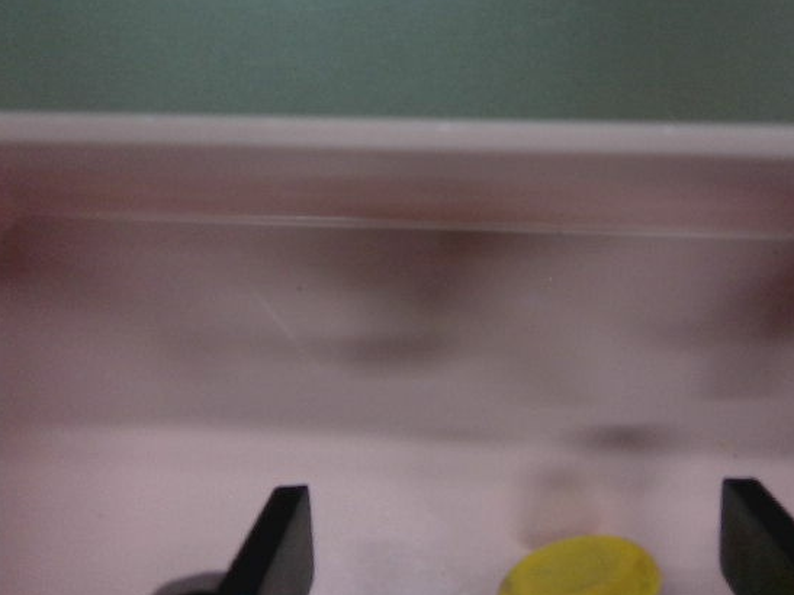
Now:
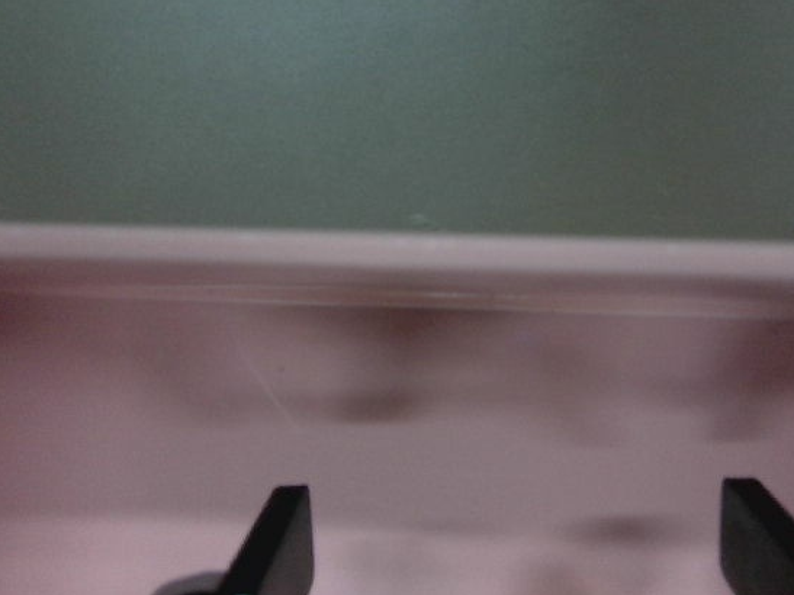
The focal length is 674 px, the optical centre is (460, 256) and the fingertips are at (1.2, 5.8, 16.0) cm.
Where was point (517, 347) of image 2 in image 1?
[523, 274]
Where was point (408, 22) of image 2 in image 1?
out of view
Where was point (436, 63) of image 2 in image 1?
out of view
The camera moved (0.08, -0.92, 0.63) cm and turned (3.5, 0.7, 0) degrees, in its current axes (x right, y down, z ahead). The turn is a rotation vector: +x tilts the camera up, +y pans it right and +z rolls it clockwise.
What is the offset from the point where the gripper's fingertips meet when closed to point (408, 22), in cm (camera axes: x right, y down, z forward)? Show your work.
Match in image 1: out of view, so can't triangulate
Estimated depth ≈ 18.4 cm
Right of the camera = (x - centre x) * depth / focal length = (408 - 460) * 18.4 / 674 = -1.4 cm
Down from the camera = (y - centre y) * depth / focal length = (22 - 256) * 18.4 / 674 = -6.4 cm
From the fingertips = (right, down, depth) - fingertips = (-1.4, -6.4, 18.4) - (1.2, 5.8, 16.0) = (-2.6, -12.2, 2.4) cm
Between the fingers? no
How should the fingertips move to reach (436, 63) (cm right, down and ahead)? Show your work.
Match in image 1: out of view, so can't triangulate
Estimated depth ≈ 18.3 cm
Right of the camera = (x - centre x) * depth / focal length = (436 - 460) * 18.3 / 674 = -0.7 cm
Down from the camera = (y - centre y) * depth / focal length = (63 - 256) * 18.3 / 674 = -5.2 cm
From the fingertips = (right, down, depth) - fingertips = (-0.7, -5.2, 18.3) - (1.2, 5.8, 16.0) = (-1.9, -11.0, 2.3) cm
Between the fingers? no
